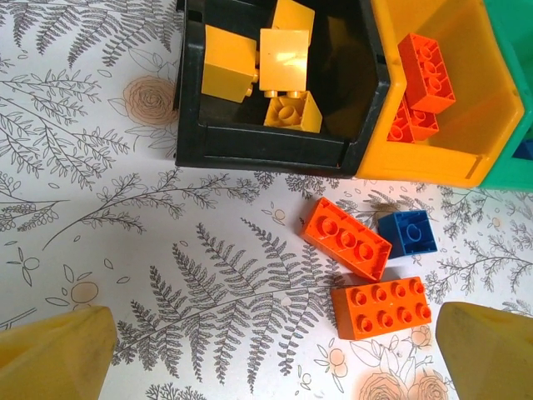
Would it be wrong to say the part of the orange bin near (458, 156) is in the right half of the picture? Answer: no
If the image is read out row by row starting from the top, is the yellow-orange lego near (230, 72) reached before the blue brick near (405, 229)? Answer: yes
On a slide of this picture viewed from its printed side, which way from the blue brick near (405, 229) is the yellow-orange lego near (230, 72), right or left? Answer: left
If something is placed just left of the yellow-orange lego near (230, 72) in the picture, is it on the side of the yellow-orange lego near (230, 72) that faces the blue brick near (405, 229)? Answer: no
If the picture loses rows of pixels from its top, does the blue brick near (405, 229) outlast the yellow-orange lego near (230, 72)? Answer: yes
